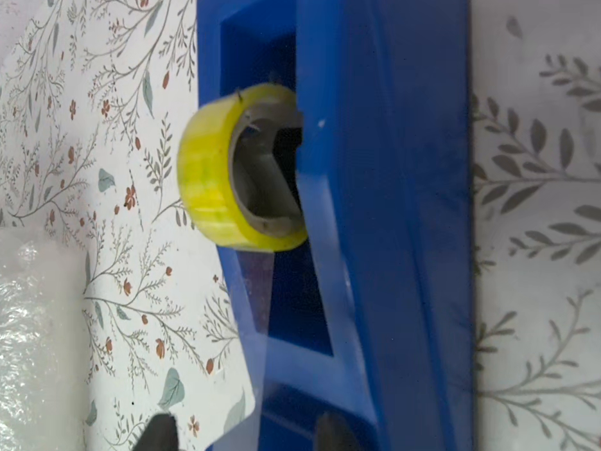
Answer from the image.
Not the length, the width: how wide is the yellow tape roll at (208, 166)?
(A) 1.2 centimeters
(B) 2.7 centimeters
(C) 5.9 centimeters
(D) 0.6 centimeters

B

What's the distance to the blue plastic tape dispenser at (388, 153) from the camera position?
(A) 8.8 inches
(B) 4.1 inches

B

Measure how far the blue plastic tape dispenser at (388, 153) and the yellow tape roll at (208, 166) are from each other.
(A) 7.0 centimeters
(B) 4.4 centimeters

B

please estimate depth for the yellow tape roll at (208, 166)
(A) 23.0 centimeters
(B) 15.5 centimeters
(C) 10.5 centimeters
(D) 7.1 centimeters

C

